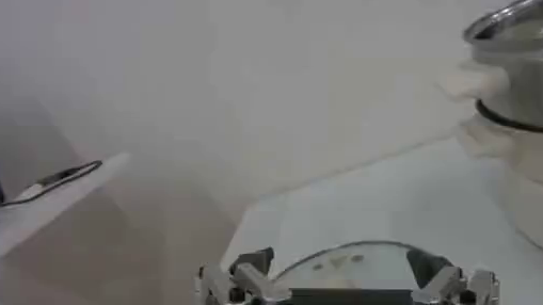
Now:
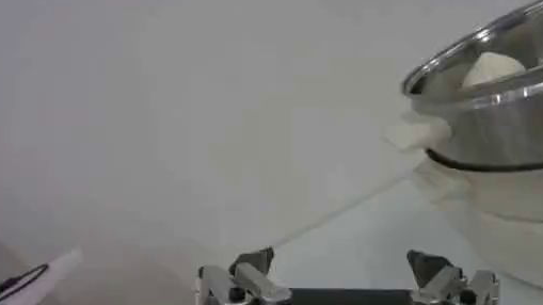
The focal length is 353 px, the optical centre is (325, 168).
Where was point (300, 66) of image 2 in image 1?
[360, 2]
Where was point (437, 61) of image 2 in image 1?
[510, 11]
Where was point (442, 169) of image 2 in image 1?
[488, 124]
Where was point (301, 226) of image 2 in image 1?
[334, 168]
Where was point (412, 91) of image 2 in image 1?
[476, 37]
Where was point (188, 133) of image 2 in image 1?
[239, 58]
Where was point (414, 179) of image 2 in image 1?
[458, 133]
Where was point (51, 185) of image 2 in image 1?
[110, 89]
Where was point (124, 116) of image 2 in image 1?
[180, 32]
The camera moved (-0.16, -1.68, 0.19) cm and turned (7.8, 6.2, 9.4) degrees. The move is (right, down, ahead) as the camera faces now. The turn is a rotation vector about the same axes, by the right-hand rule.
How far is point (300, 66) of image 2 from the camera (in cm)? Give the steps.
Same point in image 1: (360, 2)
Lens distortion: small
With the camera's turn undone = (360, 2) rotated by (-7.8, -6.2, -9.4) degrees = (299, 57)
Parallax in y = 57 - 66 = -9 px, too small to triangulate
Depth ≈ 62.2 cm
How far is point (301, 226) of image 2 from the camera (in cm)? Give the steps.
Same point in image 1: (334, 168)
Lens distortion: small
With the camera's turn undone = (334, 168) rotated by (-7.8, -6.2, -9.4) degrees = (300, 218)
Parallax in y = 218 - 226 = -8 px, too small to triangulate
Depth ≈ 71.7 cm
